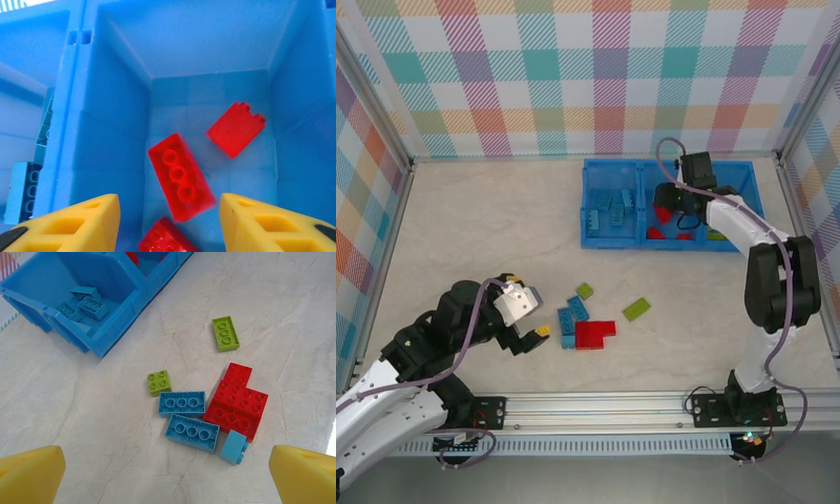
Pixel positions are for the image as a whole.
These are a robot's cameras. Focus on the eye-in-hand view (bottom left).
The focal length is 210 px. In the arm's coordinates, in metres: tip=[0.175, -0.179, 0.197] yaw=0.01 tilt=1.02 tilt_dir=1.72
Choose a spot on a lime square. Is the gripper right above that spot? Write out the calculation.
Lime square: at (158, 382)
Going straight down, the gripper lands at: (200, 486)
Offset right in the picture ≈ -0.047 m
Offset up in the picture ≈ 0.138 m
Picture right, in the arm's axes = (cos(yaw), sin(yaw)) = (cos(0.01), sin(0.01)) = (1.000, 0.010)
Picture up, in the arm's axes = (-sin(yaw), cos(yaw)) = (-0.010, 1.000)
Move = offset right × picture right + offset up × picture up = -0.047 × (1.000, 0.010) + 0.138 × (-0.010, 1.000) = (-0.048, 0.138) m
Target = tip + move = (0.175, -0.179) + (-0.048, 0.138) = (0.127, -0.041) m
Distance to move = √((-0.048)² + 0.138²) = 0.146 m
Lined up (within 0.02 m)? 0.146 ≥ 0.02, so no
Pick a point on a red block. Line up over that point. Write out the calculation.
Red block: at (237, 404)
Going straight down, the gripper lands at: (200, 486)
Offset right in the picture ≈ 0.058 m
Offset up in the picture ≈ 0.091 m
Picture right, in the arm's axes = (cos(yaw), sin(yaw)) = (cos(0.01), sin(0.01)) = (1.000, 0.010)
Picture up, in the arm's axes = (-sin(yaw), cos(yaw)) = (-0.010, 1.000)
Move = offset right × picture right + offset up × picture up = 0.058 × (1.000, 0.010) + 0.091 × (-0.010, 1.000) = (0.057, 0.092) m
Target = tip + move = (0.175, -0.179) + (0.057, 0.092) = (0.232, -0.087) m
Distance to move = √(0.057² + 0.092²) = 0.108 m
Lined up to begin with (within 0.02 m)? 0.108 ≥ 0.02, so no
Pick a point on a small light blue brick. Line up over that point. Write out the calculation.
Small light blue brick: at (233, 446)
Going straight down, the gripper lands at: (200, 486)
Offset right in the picture ≈ 0.043 m
Offset up in the picture ≈ 0.036 m
Picture right, in the arm's axes = (cos(yaw), sin(yaw)) = (cos(0.01), sin(0.01)) = (1.000, 0.010)
Picture up, in the arm's axes = (-sin(yaw), cos(yaw)) = (-0.010, 1.000)
Move = offset right × picture right + offset up × picture up = 0.043 × (1.000, 0.010) + 0.036 × (-0.010, 1.000) = (0.043, 0.036) m
Target = tip + move = (0.175, -0.179) + (0.043, 0.036) = (0.218, -0.143) m
Distance to move = √(0.043² + 0.036²) = 0.056 m
Lined up to begin with (within 0.02 m)? 0.056 ≥ 0.02, so no
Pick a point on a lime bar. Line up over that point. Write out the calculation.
Lime bar: at (225, 333)
Going straight down, the gripper lands at: (200, 486)
Offset right in the picture ≈ 0.064 m
Offset up in the picture ≈ 0.222 m
Picture right, in the arm's axes = (cos(yaw), sin(yaw)) = (cos(0.01), sin(0.01)) = (1.000, 0.010)
Picture up, in the arm's axes = (-sin(yaw), cos(yaw)) = (-0.010, 1.000)
Move = offset right × picture right + offset up × picture up = 0.064 × (1.000, 0.010) + 0.222 × (-0.010, 1.000) = (0.062, 0.223) m
Target = tip + move = (0.175, -0.179) + (0.062, 0.223) = (0.237, 0.044) m
Distance to move = √(0.062² + 0.223²) = 0.231 m
Lined up to begin with (within 0.02 m)? 0.231 ≥ 0.02, so no
